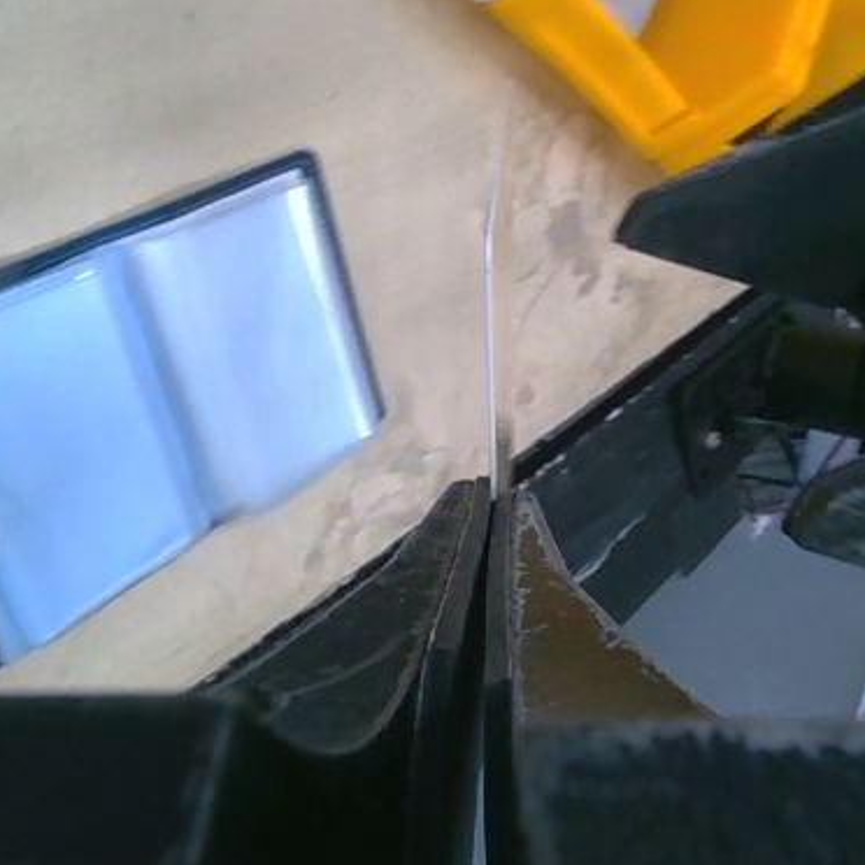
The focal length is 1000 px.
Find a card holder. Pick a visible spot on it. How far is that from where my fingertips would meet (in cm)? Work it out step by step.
Where the fingertips would meet: pixel (491, 503), depth ≈ 14.8 cm
Card holder: pixel (89, 405), depth ≈ 27.9 cm
Ahead = object depth − fingertip depth = 27.9 − 14.8 = 13.1 cm
Right of the fingertips ≈ -12.0 cm
Down from the fingertips ≈ -0.6 cm
Distance = √(ahead² + right² + down²) = √(13.1² + (-12.0)² + (-0.6)²) = 17.8 cm
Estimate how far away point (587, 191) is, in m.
0.451
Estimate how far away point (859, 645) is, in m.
0.789
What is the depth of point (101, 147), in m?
0.280
